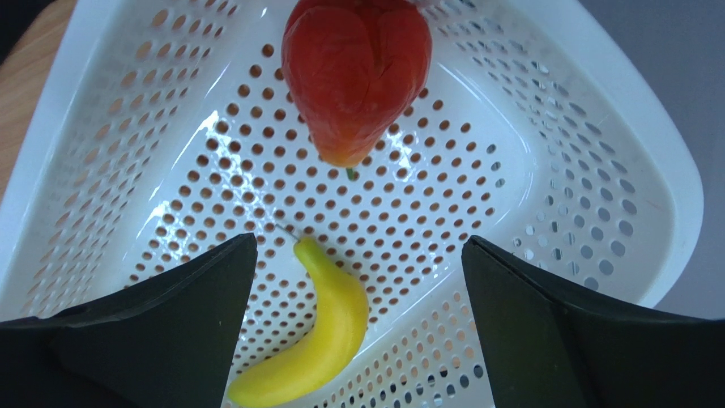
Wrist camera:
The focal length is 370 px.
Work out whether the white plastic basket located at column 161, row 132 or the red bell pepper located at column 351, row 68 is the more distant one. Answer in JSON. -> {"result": "white plastic basket"}
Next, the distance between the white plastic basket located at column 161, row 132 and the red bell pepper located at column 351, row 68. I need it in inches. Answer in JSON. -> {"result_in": 4.4}
